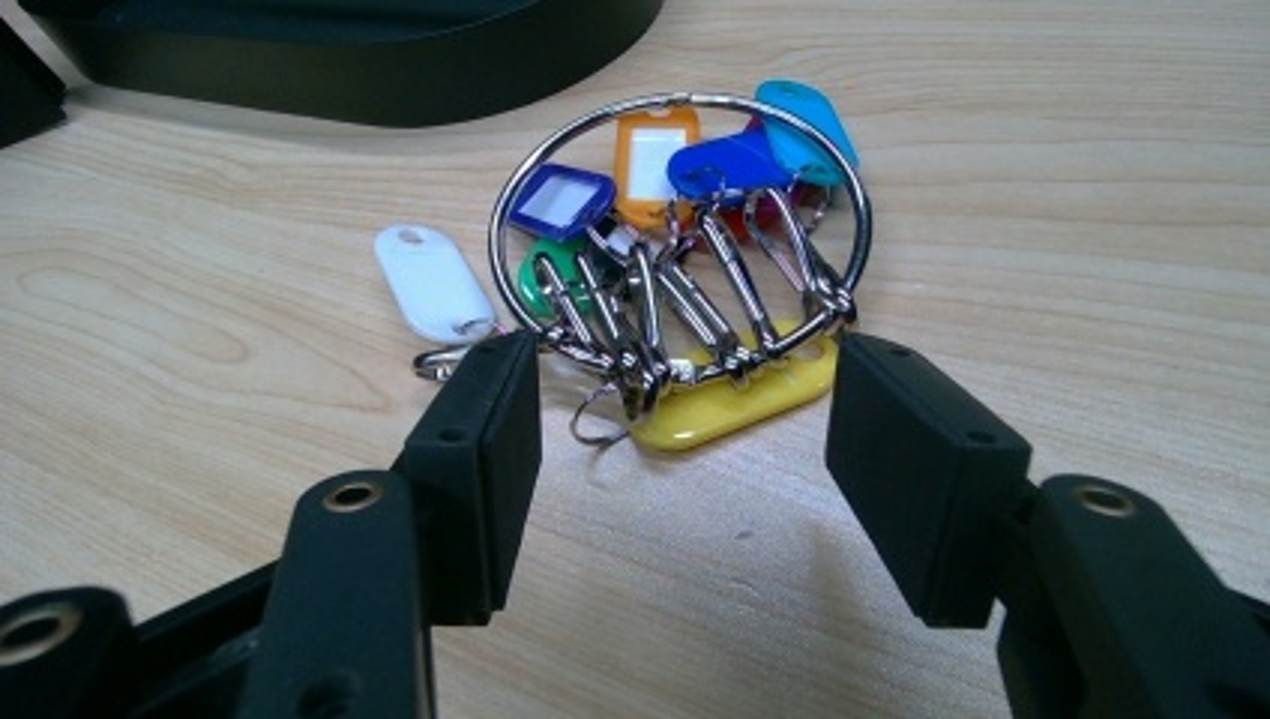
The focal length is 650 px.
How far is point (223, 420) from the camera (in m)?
0.16
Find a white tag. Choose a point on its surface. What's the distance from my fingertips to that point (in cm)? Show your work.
Where the fingertips would meet: at (685, 397), depth ≈ 11.2 cm
White tag: at (447, 310), depth ≈ 15.5 cm
Ahead = object depth - fingertip depth = 15.5 - 11.2 = 4.3 cm
Right of the fingertips ≈ -5.3 cm
Down from the fingertips ≈ -1.8 cm
Distance = sqrt(ahead^2 + right^2 + down^2) = sqrt(4.3^2 + (-5.3)^2 + (-1.8)^2) = 7.1 cm
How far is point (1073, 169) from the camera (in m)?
0.16
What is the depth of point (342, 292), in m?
0.18
